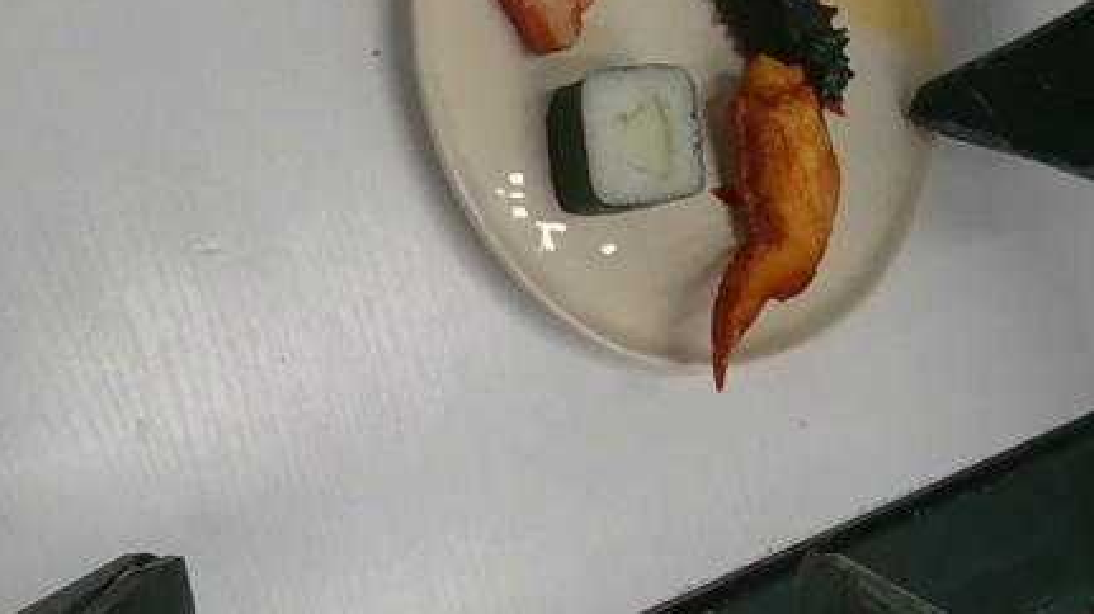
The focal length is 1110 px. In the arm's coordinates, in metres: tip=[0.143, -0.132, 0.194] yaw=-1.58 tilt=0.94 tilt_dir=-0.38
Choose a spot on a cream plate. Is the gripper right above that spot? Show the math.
Cream plate: pixel (623, 270)
Where the gripper would land: (212, 496)
Error right in the picture ≈ 0.131 m
Error up in the picture ≈ 0.071 m
Picture right, in the arm's axes = (cos(yaw), sin(yaw)) = (cos(-1.58), sin(-1.58)) = (-0.009, -1.000)
Picture up, in the arm's axes = (-sin(yaw), cos(yaw)) = (1.000, -0.009)
Move = error right × picture right + error up × picture up = 0.131 × (-0.009, -1.000) + 0.071 × (1.000, -0.009) = (0.070, -0.132) m
New position = tip + move = (0.143, -0.132) + (0.070, -0.132) = (0.213, -0.264) m
Length of the move = √(0.070² + (-0.132)²) = 0.149 m
Lined up (within 0.02 m)? 0.149 ≥ 0.02, so no
